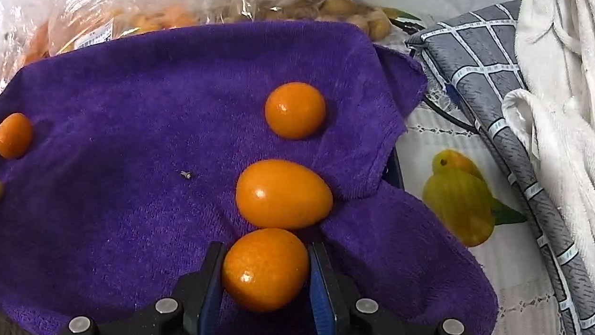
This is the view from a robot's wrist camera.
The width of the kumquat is 3.3 cm.
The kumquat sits 9.7 cm from the camera.
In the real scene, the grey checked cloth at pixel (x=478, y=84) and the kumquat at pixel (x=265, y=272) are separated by 16.9 cm, point to point.
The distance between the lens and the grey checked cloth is 14.3 cm.
